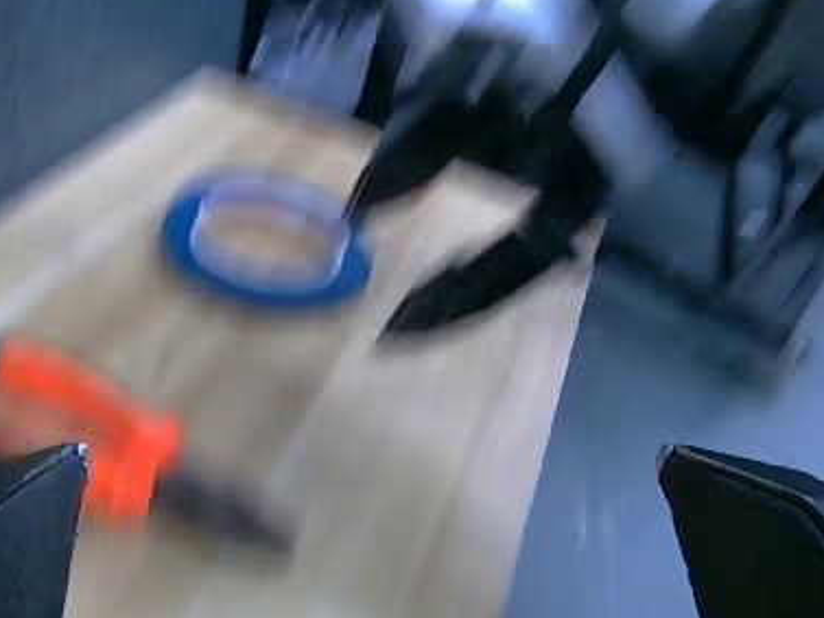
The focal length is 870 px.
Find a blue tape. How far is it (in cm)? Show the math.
Position in the image: (206, 263)
Opposite edges: (170, 209), (367, 274)
Size in the image = √((367 - 170)² + (274 - 209)²) = 207 px
Real size ≈ 10.9 cm
Depth = focal length × real size / size in the image = 870 × 10.9 / 207 = 45.8 cm
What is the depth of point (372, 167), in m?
0.330
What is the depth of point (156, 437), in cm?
32.8
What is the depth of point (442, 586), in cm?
31.7
